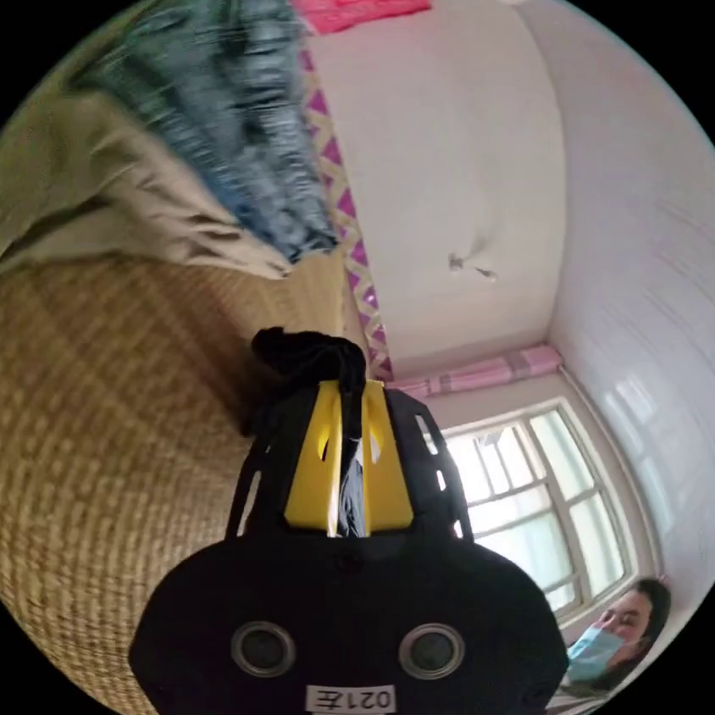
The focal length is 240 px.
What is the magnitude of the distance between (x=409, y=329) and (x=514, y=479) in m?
1.848

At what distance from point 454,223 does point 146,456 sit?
7.344 feet

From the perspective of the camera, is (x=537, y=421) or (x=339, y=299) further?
(x=537, y=421)

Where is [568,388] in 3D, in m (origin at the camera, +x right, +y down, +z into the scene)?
(2.441, 0.306, 2.115)

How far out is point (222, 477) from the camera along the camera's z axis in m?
0.162

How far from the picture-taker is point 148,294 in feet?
0.420

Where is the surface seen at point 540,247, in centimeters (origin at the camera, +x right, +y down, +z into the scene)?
(175.9, -109.6, 179.1)

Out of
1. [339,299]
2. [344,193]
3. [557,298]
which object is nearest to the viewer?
[339,299]

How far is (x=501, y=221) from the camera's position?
169.3 cm

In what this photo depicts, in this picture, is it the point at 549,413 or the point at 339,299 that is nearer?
the point at 339,299

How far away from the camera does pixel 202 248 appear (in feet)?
0.604

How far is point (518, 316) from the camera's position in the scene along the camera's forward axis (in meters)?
2.298

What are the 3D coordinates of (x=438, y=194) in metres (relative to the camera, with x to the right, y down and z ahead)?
(0.639, -1.306, 1.604)

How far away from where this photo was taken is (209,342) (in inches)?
7.50

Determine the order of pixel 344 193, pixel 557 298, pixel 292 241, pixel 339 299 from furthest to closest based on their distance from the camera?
pixel 557 298 > pixel 344 193 > pixel 339 299 > pixel 292 241

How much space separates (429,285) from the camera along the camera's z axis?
6.963 feet

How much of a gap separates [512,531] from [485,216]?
274.4 centimetres

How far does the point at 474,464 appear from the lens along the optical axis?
2.044 metres

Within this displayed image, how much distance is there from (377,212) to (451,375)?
5.870 ft

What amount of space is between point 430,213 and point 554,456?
8.615ft

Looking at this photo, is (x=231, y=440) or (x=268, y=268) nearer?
(x=231, y=440)

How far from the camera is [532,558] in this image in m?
1.251

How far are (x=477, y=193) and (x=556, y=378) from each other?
2.193 meters
